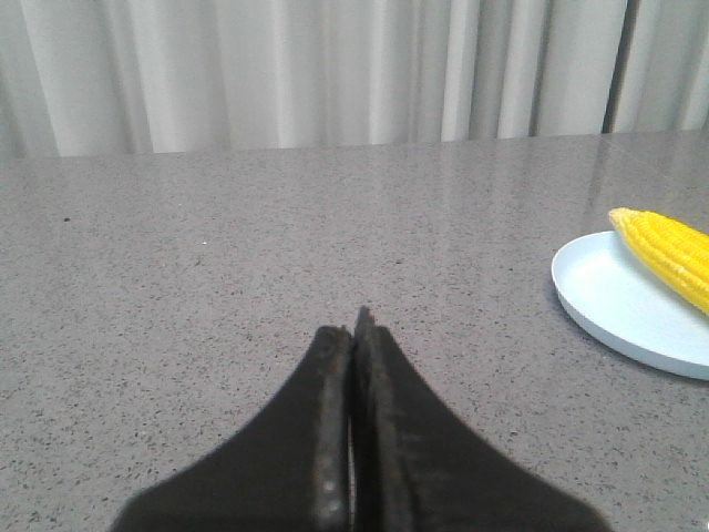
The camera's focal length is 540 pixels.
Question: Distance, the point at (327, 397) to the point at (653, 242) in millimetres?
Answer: approximately 423 mm

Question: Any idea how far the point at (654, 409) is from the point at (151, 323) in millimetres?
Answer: approximately 348 mm

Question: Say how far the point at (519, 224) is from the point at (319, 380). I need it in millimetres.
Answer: approximately 493 mm

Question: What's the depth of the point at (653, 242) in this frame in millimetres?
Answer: approximately 434 mm

